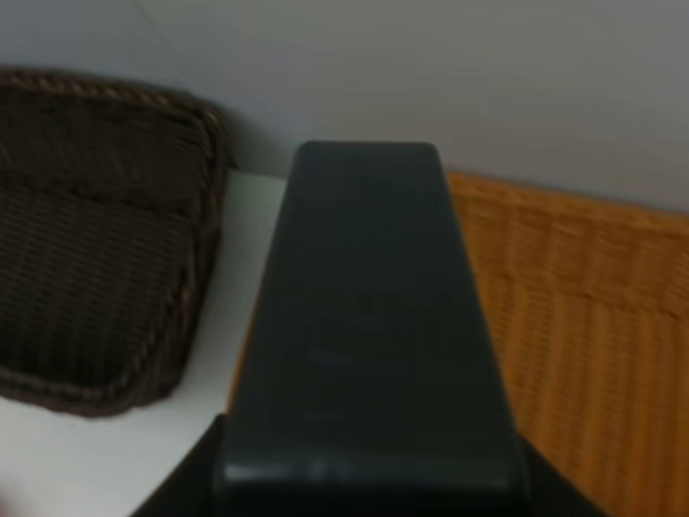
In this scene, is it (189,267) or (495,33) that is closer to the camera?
(495,33)

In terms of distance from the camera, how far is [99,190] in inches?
20.03

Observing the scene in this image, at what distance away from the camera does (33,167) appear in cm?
50.5

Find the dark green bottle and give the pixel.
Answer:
(369, 337)

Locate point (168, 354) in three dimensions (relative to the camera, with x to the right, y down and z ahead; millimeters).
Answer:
(-99, 54, 397)

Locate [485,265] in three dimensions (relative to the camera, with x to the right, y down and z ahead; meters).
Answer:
(0.091, 0.005, 0.457)

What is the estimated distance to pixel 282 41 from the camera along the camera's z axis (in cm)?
37.3

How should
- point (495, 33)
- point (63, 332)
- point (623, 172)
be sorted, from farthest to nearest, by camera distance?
point (63, 332) > point (623, 172) > point (495, 33)

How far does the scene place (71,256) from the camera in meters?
0.503

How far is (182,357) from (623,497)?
27.0 centimetres

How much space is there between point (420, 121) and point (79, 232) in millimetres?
263

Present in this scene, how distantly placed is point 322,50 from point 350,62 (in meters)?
0.016

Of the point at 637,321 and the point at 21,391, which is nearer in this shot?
the point at 21,391

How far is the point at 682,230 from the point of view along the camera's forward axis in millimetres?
402

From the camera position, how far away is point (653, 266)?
0.422m

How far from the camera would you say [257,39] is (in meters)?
0.376

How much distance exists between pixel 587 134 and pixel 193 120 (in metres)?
0.227

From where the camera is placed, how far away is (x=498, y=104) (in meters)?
0.378
